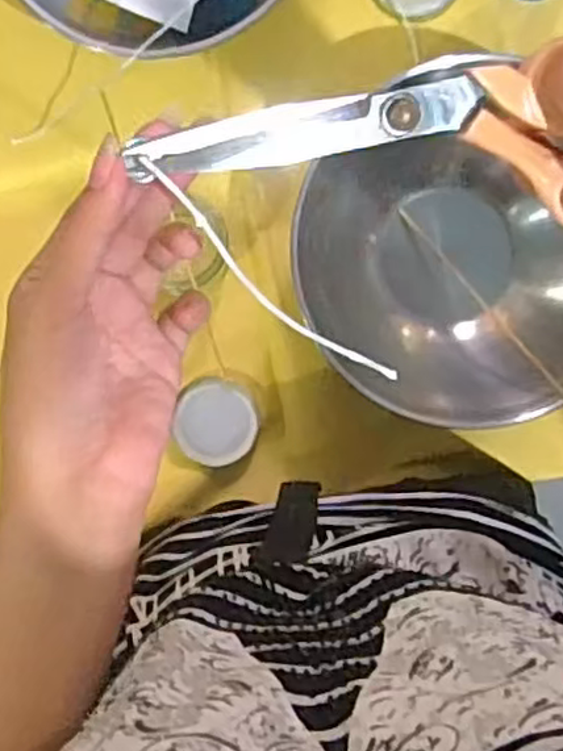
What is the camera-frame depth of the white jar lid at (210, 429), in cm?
65.2
